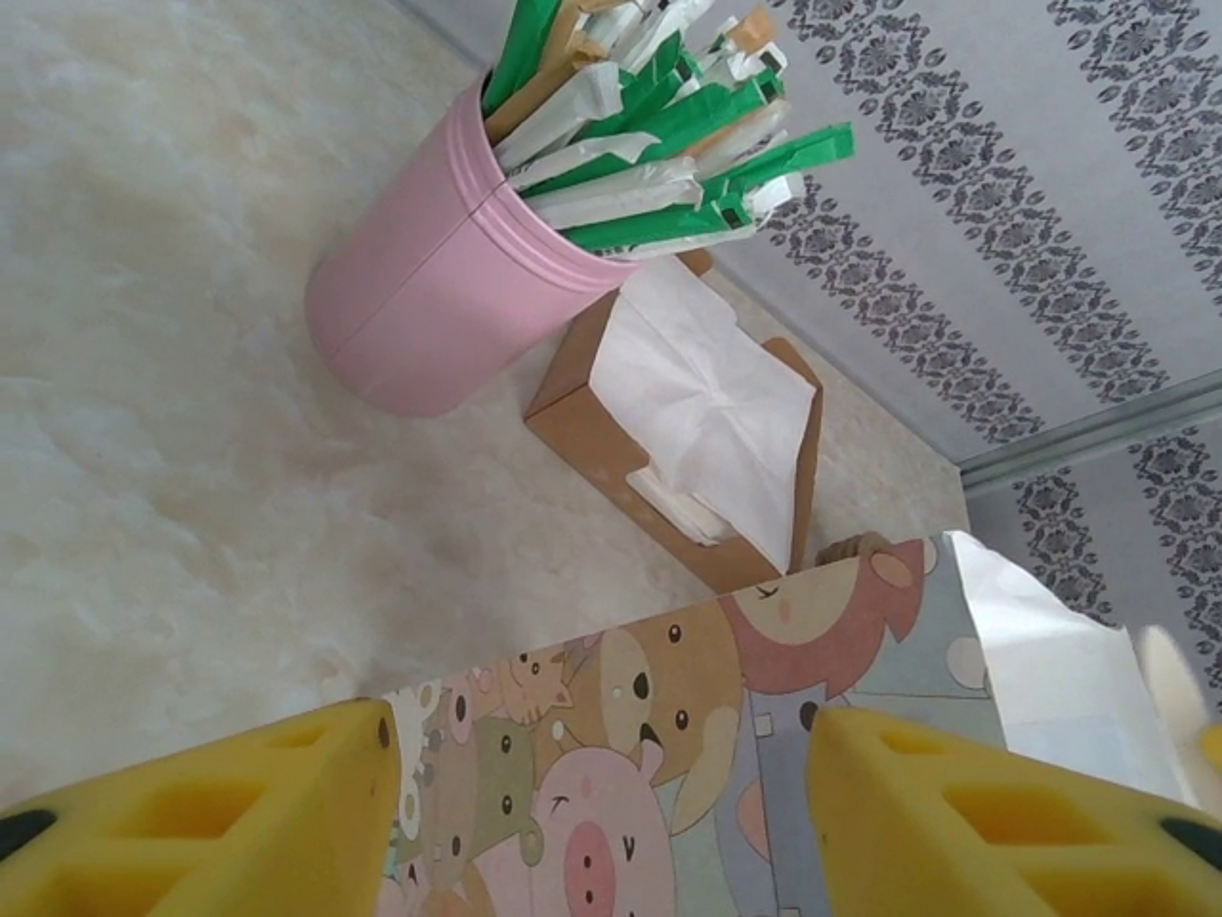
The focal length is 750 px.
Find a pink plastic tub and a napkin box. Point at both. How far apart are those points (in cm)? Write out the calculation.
Pink plastic tub: pixel (451, 277), depth ≈ 31.4 cm
Napkin box: pixel (566, 415), depth ≈ 44.4 cm
Gap in the image plane ≈ 6.5 cm
Depth gap = 44.4 - 31.4 = 13.0 cm
Straight-line distance = √(gap in the image plane² + depth gap²) = √(6.5² + 13.0²) = 14.5 cm
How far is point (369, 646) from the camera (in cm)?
34.5
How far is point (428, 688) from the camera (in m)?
0.28
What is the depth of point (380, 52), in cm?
49.0
